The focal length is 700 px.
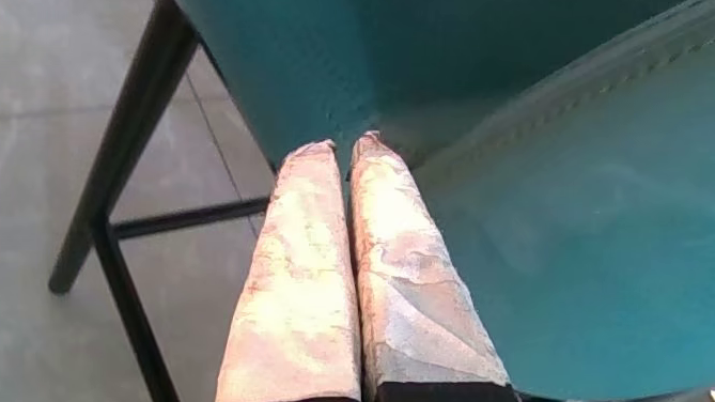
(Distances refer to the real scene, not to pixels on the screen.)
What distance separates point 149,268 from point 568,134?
75.5cm

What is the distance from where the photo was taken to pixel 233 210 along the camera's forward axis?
81.8 cm

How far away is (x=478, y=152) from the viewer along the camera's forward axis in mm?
211

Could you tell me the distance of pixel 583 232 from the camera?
0.194 m

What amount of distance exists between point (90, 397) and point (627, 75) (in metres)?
0.716

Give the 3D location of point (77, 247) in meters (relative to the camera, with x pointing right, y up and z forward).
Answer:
(-0.287, -0.047, 0.680)

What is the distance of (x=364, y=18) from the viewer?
0.285 metres

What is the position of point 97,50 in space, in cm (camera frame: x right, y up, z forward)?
(-40.4, 23.4, 103.7)

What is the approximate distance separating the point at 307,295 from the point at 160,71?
1.378 feet

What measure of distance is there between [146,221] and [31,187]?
219mm

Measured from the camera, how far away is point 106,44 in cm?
105.2

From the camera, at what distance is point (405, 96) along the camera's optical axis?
0.271 meters

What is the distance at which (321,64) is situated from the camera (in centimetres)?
27.4

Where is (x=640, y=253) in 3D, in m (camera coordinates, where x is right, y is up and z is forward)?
(0.073, -0.014, 0.190)

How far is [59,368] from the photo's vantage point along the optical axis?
74.2 centimetres

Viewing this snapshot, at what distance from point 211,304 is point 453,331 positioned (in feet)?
2.670

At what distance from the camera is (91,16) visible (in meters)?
1.073

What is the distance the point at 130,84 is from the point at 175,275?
16.47 inches
